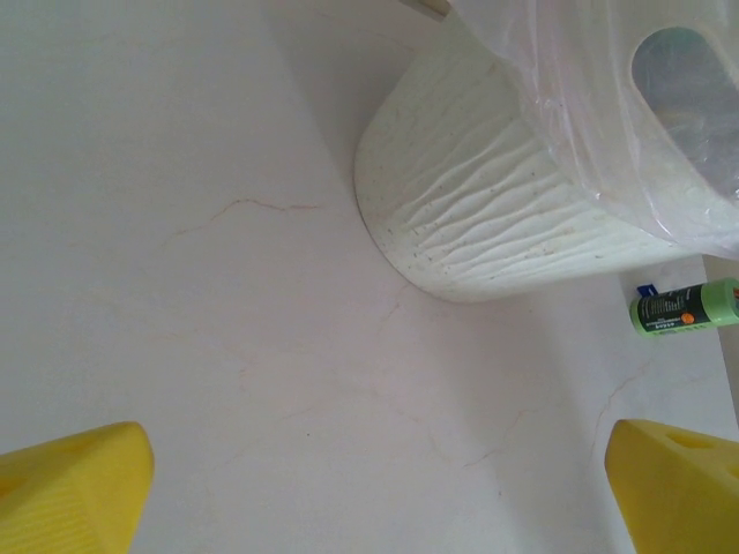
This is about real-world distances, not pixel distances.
est. distance the point at (223, 344) to the point at (83, 30) = 0.251 meters
camera-nearest of the point at (508, 24) and the point at (83, 30) = the point at (508, 24)
depth margin the point at (4, 427) over the point at (75, 474) = 0.174 meters
the point at (246, 262) camera distance = 0.339 meters
